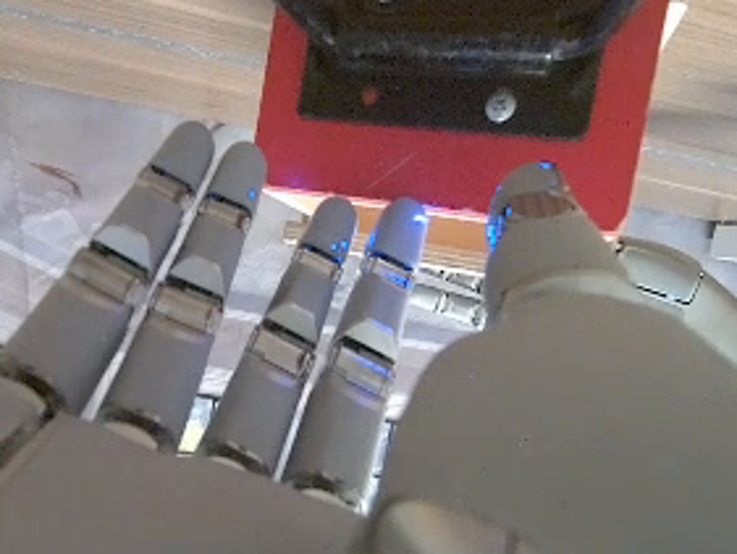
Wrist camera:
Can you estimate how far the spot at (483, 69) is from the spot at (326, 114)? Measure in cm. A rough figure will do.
5 cm
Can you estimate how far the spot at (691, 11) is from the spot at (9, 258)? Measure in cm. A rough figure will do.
60 cm
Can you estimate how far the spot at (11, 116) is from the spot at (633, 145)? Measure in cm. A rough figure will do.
60 cm
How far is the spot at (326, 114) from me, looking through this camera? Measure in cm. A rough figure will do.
19 cm
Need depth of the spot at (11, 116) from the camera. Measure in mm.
563 mm
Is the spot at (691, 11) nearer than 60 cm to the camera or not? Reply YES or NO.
YES
